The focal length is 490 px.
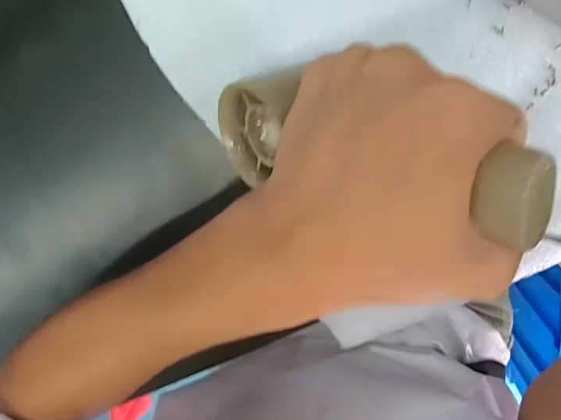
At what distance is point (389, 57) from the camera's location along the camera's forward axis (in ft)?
0.47

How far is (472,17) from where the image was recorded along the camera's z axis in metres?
0.25

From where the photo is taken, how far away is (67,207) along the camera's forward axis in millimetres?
290

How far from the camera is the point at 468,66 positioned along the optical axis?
253 millimetres

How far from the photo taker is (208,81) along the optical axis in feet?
0.86

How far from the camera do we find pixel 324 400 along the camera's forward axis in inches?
10.99
